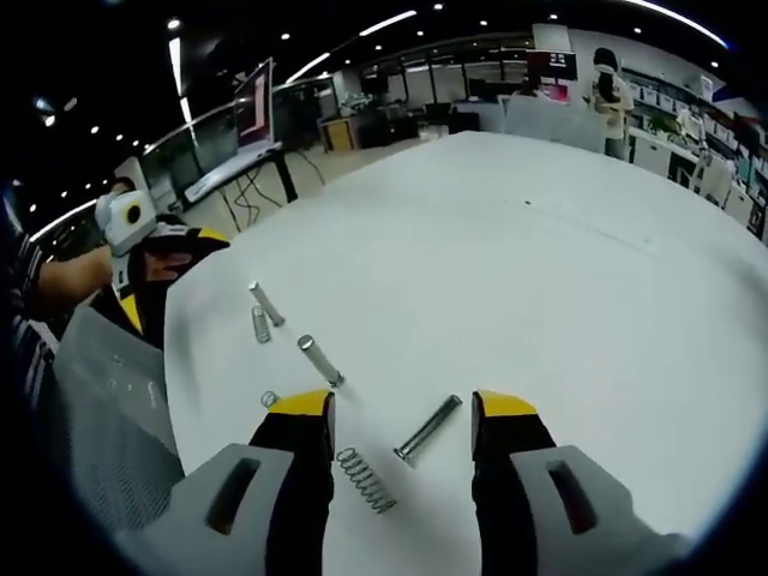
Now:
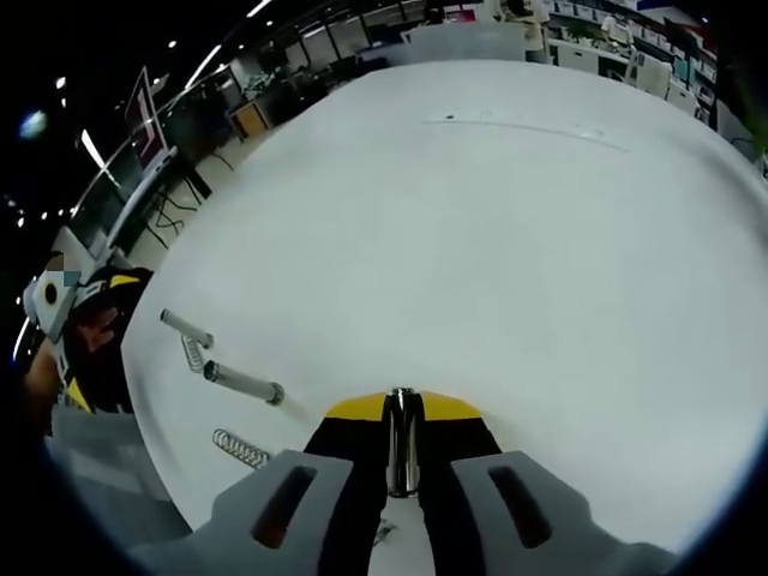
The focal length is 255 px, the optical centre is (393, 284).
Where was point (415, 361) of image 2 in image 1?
[455, 385]
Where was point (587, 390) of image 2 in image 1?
[570, 439]
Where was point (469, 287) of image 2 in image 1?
[507, 345]
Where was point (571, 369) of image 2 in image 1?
[563, 420]
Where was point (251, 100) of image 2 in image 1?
[345, 116]
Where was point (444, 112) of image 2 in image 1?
[523, 196]
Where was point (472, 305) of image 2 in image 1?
[505, 358]
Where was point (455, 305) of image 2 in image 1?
[493, 355]
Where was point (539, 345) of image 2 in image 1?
[544, 397]
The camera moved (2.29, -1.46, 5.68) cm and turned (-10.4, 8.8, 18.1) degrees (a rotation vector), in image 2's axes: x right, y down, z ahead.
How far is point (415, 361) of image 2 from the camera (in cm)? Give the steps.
In image 1: (455, 385)
Lens distortion: too large to triangulate
Depth ≈ 14.3 cm
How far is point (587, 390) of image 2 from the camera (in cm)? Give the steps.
In image 1: (570, 439)
Lens distortion: too large to triangulate
Depth ≈ 10.1 cm
